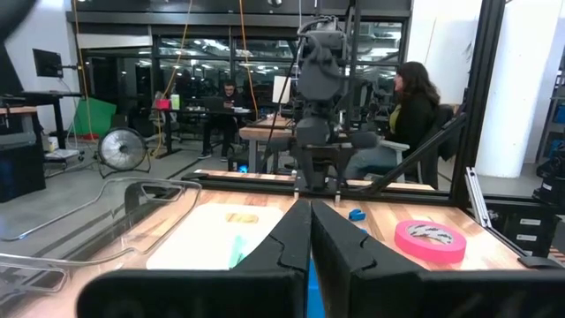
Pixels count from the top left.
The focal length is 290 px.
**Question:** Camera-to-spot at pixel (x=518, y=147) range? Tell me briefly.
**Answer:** About 345cm from the camera.

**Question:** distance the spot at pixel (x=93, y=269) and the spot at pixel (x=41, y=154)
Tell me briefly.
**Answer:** Around 365cm.

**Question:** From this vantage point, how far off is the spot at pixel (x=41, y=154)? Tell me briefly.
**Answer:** Depth: 315cm.

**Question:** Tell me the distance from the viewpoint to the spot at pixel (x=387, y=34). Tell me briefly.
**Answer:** About 404cm from the camera.

